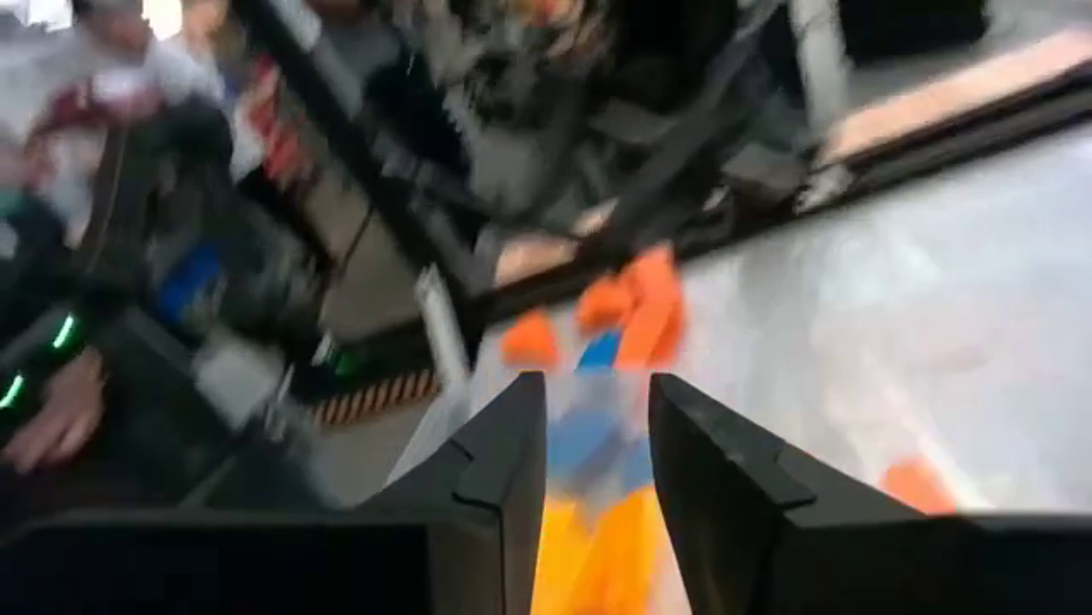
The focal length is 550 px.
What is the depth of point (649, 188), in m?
0.25
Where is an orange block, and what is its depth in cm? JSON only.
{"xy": [529, 342], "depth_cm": 58.4}
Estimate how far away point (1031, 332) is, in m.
0.39
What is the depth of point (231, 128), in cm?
66.5
